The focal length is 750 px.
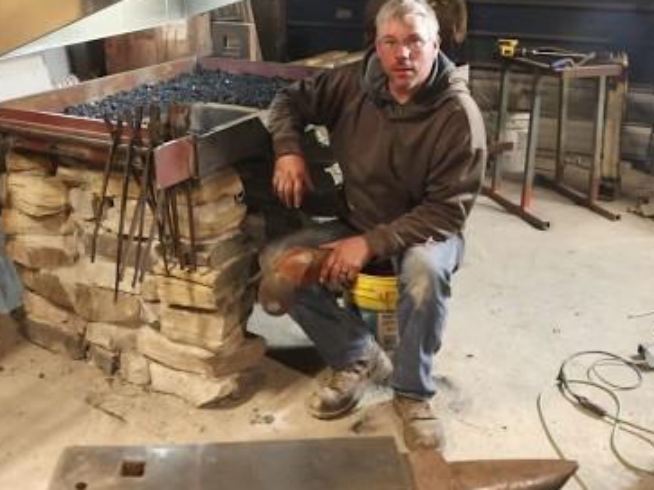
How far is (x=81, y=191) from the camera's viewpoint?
3.08 metres

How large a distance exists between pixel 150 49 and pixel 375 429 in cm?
251

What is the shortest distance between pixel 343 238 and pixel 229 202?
48cm

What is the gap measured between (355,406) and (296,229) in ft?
2.60

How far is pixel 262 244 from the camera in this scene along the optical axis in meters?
3.18

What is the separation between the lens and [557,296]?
398 cm

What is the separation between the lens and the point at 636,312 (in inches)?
151

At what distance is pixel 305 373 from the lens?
3.29 m

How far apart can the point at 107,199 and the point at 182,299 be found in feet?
1.71

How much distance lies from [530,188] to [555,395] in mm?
2144

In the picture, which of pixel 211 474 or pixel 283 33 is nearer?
pixel 211 474

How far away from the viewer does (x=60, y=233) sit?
3.19 meters

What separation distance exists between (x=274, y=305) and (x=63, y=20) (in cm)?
132

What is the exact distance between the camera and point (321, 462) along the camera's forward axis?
195 centimetres

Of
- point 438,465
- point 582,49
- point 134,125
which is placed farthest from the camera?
point 582,49

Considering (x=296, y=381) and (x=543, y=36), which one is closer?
(x=296, y=381)

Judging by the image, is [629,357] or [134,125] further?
[629,357]

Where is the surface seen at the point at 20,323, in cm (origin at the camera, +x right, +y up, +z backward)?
(-148, -38, -354)

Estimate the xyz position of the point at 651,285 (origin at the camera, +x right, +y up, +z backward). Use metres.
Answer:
(1.69, -0.21, -4.11)

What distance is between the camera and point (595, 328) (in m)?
3.68

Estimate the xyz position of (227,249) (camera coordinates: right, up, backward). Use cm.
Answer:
(-39, -2, -295)

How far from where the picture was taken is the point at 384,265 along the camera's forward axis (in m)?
2.95

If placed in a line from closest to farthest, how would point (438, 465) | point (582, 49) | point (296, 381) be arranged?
point (438, 465), point (296, 381), point (582, 49)
